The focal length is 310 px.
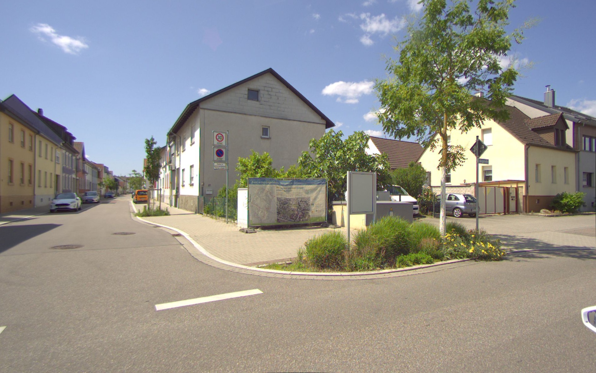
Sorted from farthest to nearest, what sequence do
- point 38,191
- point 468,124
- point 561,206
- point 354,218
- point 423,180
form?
1. point 38,191
2. point 561,206
3. point 423,180
4. point 354,218
5. point 468,124

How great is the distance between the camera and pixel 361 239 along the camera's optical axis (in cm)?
707

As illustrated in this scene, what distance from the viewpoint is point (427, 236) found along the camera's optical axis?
7.74 meters

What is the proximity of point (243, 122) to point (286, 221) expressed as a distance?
1219 cm

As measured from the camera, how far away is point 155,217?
57.4 feet

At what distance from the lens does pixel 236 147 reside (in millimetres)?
22090

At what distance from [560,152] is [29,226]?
122 ft

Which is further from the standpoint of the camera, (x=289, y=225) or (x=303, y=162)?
(x=303, y=162)

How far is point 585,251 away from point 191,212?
20.0 m

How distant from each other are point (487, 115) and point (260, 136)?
665 inches

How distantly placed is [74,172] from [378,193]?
174ft

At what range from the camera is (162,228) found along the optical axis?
13.0 metres

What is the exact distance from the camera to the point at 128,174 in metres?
55.1

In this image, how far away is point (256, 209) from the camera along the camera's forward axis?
11677 mm

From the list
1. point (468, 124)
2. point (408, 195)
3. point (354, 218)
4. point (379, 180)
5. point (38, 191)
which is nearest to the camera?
point (468, 124)

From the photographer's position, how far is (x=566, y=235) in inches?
456

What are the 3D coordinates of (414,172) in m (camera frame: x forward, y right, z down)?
(19.14, 7.18, -0.95)

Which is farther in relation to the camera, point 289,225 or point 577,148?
point 577,148

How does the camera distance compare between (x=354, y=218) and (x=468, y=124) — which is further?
(x=354, y=218)

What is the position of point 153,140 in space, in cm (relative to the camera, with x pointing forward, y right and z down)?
(2072, -995, -317)

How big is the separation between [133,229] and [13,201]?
19.2m

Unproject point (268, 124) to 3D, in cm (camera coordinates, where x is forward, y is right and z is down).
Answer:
(2328, -240, -467)

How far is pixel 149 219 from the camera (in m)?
16.4
